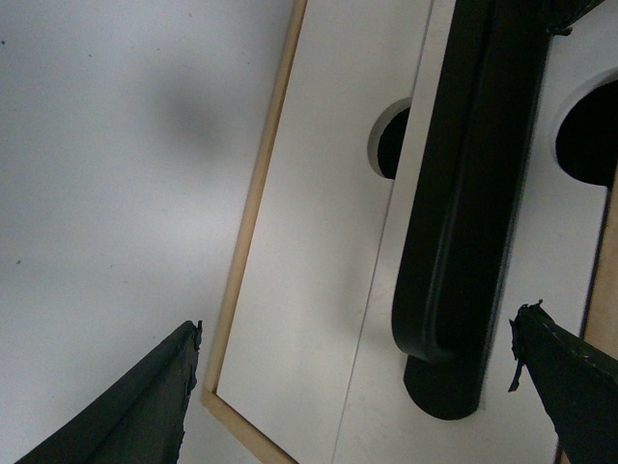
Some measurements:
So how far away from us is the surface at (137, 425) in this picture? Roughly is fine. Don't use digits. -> seven centimetres
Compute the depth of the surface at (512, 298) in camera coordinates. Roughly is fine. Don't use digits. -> thirteen centimetres
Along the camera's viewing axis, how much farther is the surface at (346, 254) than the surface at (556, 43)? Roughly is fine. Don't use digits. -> five centimetres
